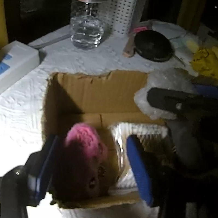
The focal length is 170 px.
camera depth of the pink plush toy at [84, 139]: 15.1 cm
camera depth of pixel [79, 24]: 28.0 cm
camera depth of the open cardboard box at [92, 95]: 19.6 cm
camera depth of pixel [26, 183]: 7.1 cm
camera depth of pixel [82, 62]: 29.4 cm
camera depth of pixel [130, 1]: 31.3 cm
